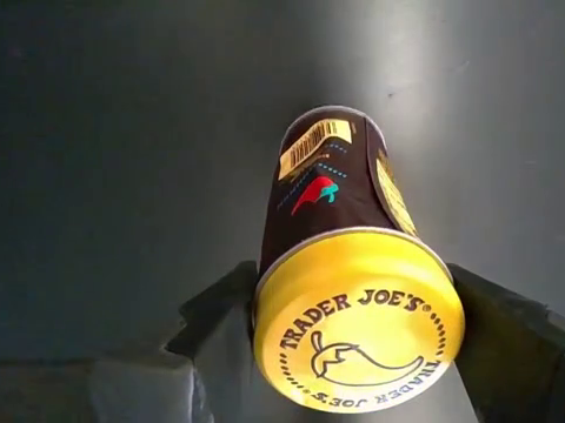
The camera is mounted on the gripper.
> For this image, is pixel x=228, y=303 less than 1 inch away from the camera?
Nope
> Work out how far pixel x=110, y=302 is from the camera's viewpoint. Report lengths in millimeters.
The depth is 235 millimeters.
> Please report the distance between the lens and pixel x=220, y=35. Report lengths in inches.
Pixel x=220, y=35 sits about 7.3 inches away.
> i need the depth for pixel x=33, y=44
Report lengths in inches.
Pixel x=33, y=44 sits about 7.7 inches away.
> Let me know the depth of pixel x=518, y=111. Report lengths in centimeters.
Looks like 17.9 centimeters.
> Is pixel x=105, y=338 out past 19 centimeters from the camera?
Yep
